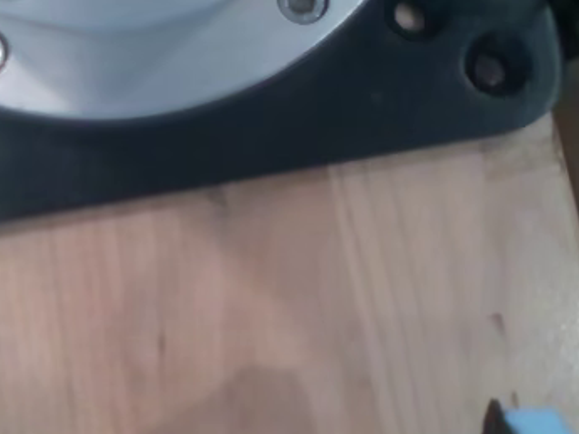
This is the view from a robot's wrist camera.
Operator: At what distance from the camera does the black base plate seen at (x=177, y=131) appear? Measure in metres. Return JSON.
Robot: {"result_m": 0.181}
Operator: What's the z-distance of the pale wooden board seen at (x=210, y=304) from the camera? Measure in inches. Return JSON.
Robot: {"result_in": 7.2}
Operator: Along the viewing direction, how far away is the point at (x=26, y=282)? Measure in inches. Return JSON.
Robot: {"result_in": 7.0}
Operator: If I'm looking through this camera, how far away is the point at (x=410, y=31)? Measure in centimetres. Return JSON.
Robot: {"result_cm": 19.0}
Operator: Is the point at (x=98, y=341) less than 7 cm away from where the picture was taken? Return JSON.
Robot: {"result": false}
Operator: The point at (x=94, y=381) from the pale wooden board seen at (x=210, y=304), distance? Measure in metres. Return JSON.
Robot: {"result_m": 0.024}
